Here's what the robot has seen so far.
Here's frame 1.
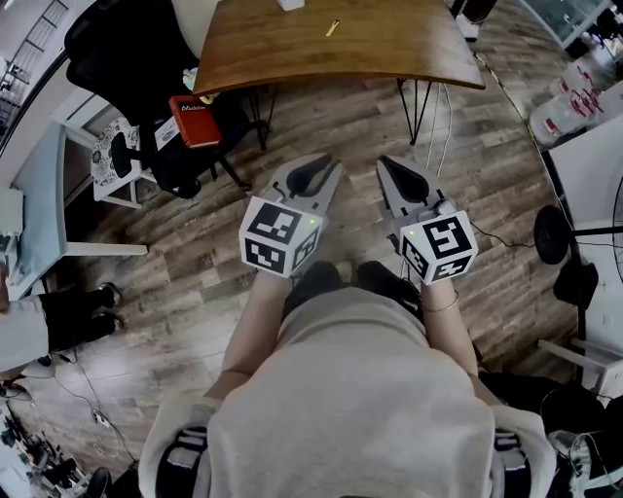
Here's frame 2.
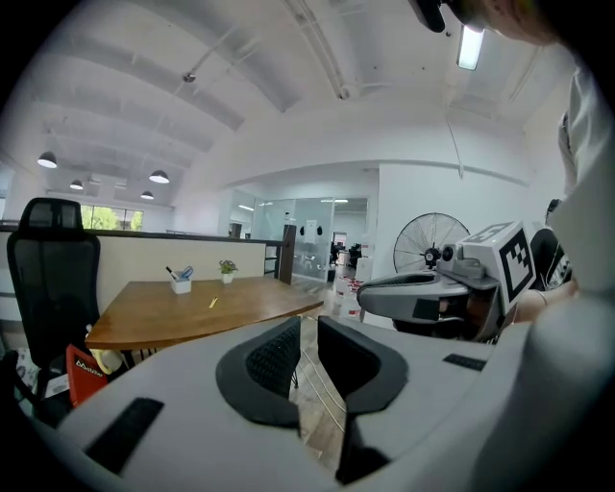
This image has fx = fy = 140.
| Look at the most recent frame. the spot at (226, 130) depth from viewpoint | 284.5 centimeters |
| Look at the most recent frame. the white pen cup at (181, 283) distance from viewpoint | 58.1 centimeters |
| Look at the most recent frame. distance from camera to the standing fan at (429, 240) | 111.3 centimeters |
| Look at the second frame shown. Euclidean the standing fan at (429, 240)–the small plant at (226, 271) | 167.0 centimeters |
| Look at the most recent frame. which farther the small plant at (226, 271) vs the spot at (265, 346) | the small plant at (226, 271) |
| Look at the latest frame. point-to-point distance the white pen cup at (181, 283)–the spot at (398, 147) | 237.8 centimeters |
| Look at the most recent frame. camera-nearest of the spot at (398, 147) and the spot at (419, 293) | the spot at (419, 293) |
